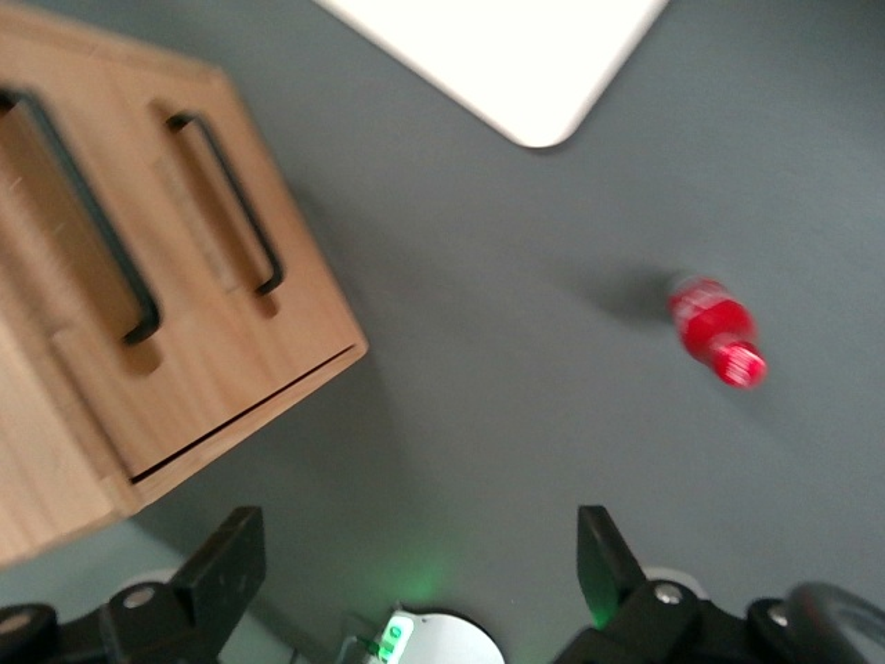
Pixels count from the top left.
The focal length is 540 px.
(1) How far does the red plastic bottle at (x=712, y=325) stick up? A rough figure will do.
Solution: 7 inches
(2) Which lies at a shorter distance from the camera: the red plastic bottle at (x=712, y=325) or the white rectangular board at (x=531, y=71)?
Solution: the red plastic bottle
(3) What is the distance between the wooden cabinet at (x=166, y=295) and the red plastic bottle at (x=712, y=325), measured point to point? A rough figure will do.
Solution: 16 inches
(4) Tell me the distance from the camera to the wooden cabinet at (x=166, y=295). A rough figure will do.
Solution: 15 inches
